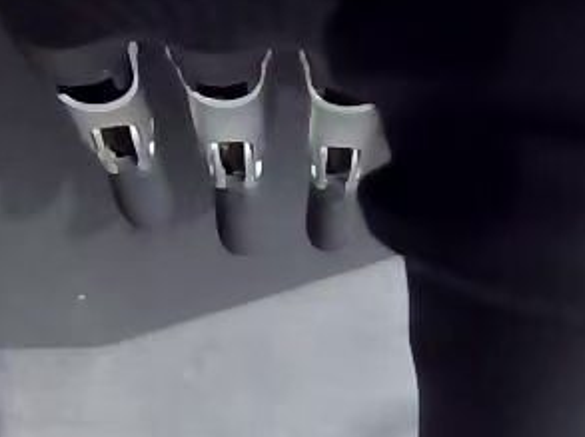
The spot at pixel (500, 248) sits 60 millimetres from the camera.
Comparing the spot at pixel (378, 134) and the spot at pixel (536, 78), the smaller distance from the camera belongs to the spot at pixel (536, 78).
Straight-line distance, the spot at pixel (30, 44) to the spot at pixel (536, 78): 57 millimetres.
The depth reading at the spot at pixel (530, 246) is 59 millimetres.
